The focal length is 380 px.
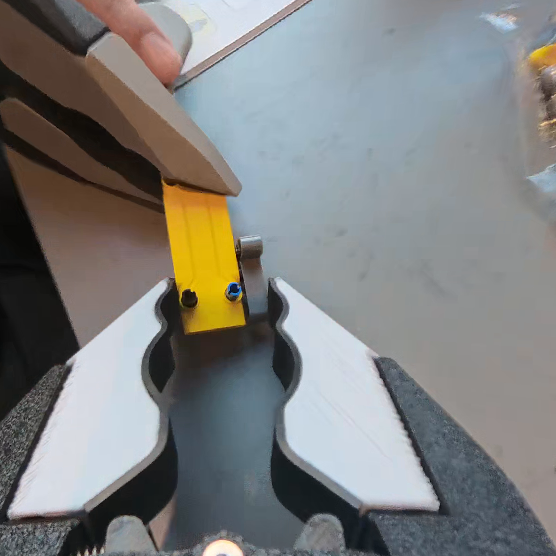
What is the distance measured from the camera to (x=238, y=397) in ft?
0.469

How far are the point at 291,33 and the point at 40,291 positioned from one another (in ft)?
0.760

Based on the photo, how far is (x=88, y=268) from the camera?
6.20 inches

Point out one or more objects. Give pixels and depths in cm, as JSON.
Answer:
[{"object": "beam", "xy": [200, 251], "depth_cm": 14.2}, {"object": "black pin", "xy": [189, 298], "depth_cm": 13.3}, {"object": "grey connector", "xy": [251, 271], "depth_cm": 15.0}, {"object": "grey table", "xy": [410, 212], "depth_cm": 17.3}]

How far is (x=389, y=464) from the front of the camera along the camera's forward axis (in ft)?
0.229

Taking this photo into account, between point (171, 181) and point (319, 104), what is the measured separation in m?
0.085

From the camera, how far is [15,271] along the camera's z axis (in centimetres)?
26.6

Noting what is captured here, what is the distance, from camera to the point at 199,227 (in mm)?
144

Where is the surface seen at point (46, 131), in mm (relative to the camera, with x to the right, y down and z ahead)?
(-95, -58, 148)

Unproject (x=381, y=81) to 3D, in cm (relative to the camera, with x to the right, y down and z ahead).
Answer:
(4.4, -8.8, 19.5)

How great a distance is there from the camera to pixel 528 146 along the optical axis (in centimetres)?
18.5

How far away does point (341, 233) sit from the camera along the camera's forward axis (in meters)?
0.168

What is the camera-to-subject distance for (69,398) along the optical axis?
75mm

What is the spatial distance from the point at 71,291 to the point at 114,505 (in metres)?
0.120
